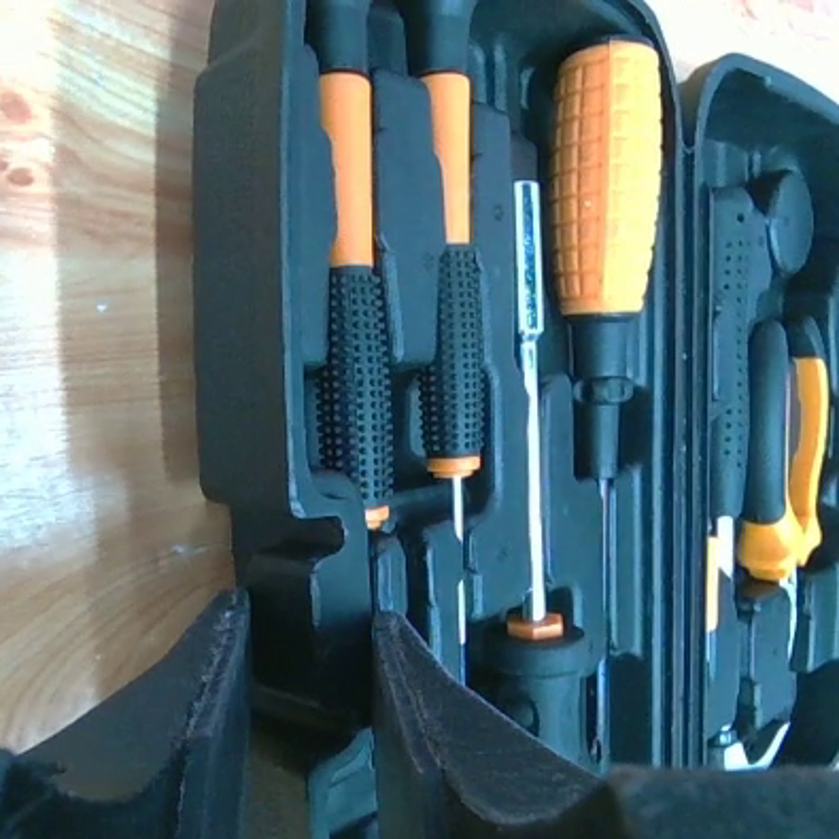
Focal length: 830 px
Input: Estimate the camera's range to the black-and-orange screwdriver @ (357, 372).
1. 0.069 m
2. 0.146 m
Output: 2
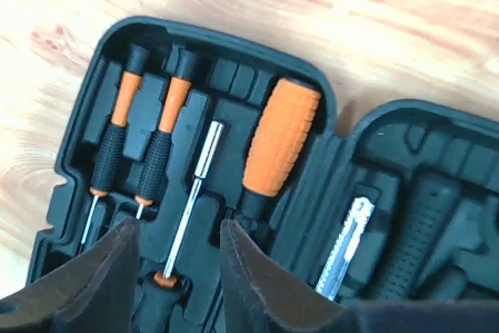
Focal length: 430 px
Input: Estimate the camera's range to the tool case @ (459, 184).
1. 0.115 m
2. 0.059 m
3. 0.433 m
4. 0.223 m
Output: 4
